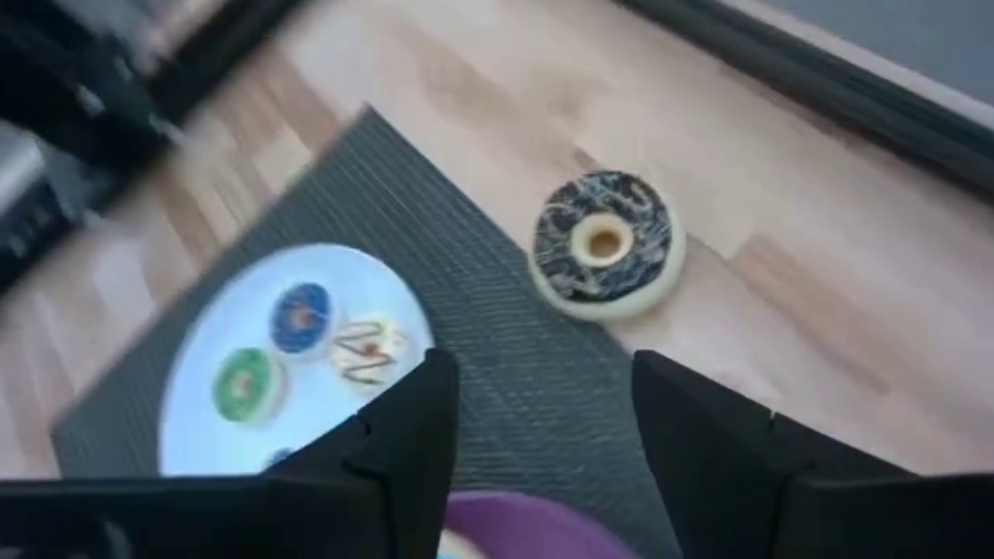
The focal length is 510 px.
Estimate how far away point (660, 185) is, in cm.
29.0
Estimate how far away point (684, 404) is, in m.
0.08
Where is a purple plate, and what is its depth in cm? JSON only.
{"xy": [519, 527], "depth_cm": 24.1}
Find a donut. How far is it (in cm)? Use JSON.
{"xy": [609, 247], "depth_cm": 26.0}
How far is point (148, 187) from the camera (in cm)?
44.9
